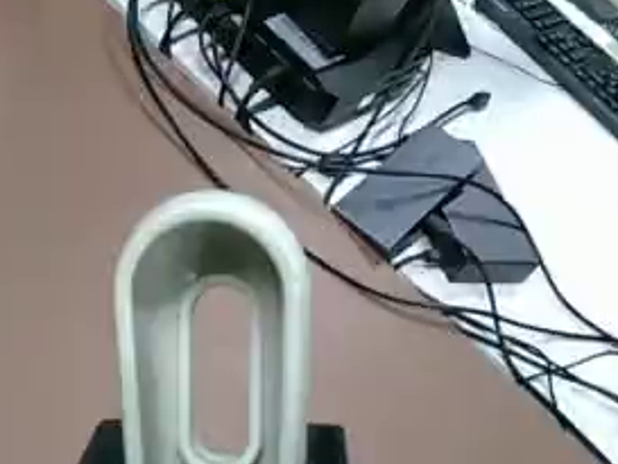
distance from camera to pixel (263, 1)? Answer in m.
The camera is 0.816 m from pixel (263, 1).
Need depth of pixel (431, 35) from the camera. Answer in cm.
It's 91.2 cm away.
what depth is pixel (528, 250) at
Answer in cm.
80.3 cm.
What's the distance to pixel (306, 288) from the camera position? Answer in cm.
Roughly 13.8 cm from the viewpoint.
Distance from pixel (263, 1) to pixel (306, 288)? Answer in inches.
About 28.2 in.
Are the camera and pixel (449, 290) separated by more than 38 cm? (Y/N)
Y
